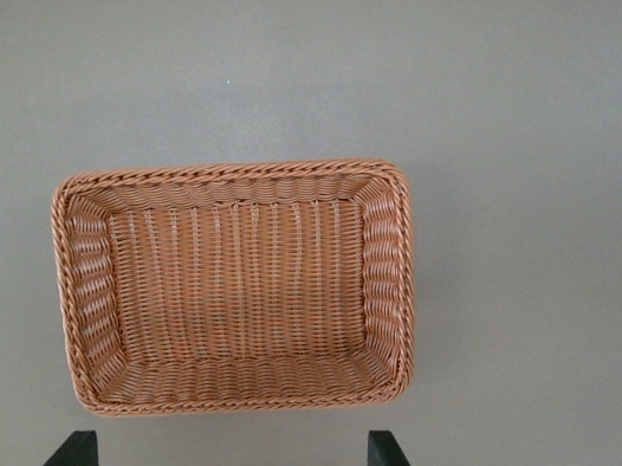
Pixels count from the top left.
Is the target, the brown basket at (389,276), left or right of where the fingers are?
Right.
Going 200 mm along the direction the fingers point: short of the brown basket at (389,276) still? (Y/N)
Y.
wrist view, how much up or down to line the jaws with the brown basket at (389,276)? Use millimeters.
Up 28 mm.
